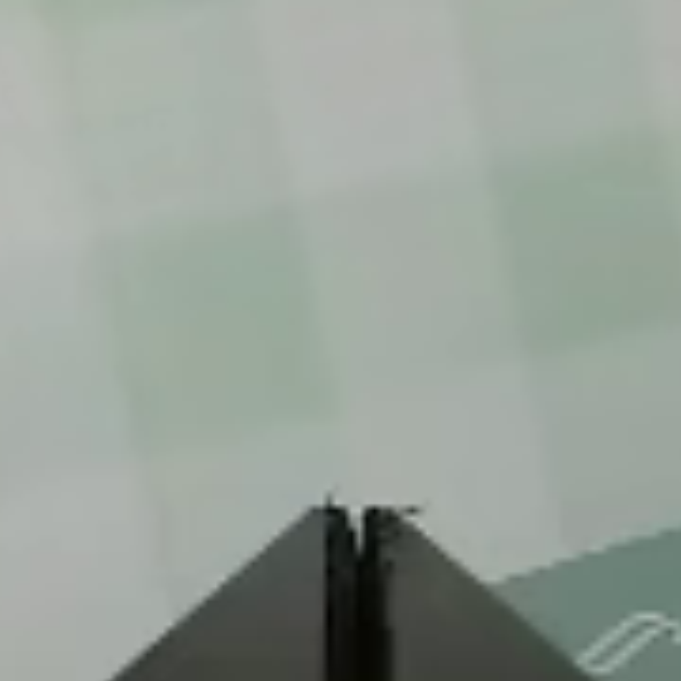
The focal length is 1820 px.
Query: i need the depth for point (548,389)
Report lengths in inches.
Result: Looks like 14.0 in.
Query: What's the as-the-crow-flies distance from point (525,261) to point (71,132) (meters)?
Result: Just about 0.092 m.
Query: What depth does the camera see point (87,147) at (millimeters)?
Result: It's roughly 325 mm from the lens.
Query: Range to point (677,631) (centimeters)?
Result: Close to 36.5 cm.
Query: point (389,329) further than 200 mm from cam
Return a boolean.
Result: true
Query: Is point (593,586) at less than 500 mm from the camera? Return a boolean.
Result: true
